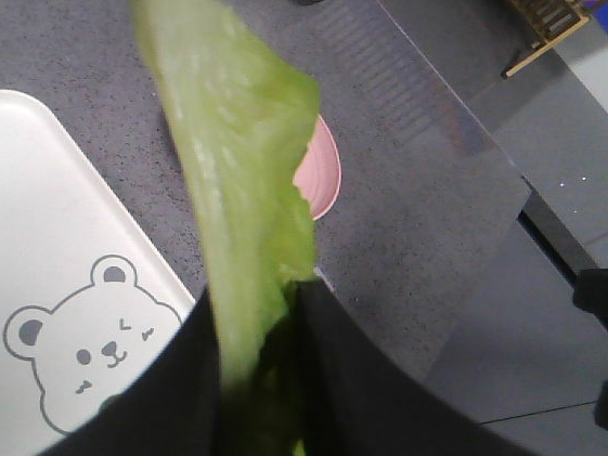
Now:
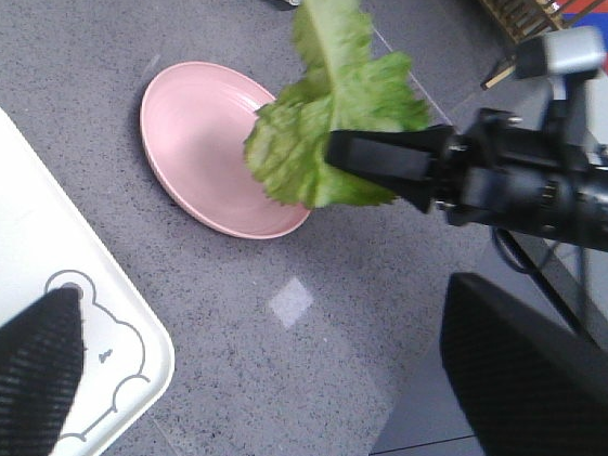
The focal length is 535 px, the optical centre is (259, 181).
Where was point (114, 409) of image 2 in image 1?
hidden
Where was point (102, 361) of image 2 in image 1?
[145, 338]
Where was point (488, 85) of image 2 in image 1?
[508, 74]
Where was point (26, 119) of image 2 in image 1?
[68, 116]
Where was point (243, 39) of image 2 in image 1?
[266, 35]
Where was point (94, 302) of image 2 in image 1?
[136, 285]
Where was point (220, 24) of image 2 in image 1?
[244, 21]
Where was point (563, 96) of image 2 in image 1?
moved
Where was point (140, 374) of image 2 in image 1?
hidden
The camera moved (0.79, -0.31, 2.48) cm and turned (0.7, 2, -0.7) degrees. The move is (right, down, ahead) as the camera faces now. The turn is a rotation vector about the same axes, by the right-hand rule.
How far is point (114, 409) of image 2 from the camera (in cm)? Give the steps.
Match in image 1: hidden, so can't triangulate
Estimated depth ≈ 36.0 cm
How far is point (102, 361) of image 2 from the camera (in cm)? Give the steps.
Match in image 1: (145, 338)
Lens distortion: small
Without the rotation = (145, 338) rotated by (-0.7, -2, 0.7) degrees = (123, 345)
Disparity in x = 123 − 102 = 21 px
Pixels from centre = 123 − 259 = -136 px
Depth = (focal length × move right − pixels from centre × move ahead) ÷ disparity = (535 × 0.79 − (-136) × 2.48) ÷ 21 = (422.65 − (-337.28)) ÷ 21 = 759.93 ÷ 21 = 36.2 cm
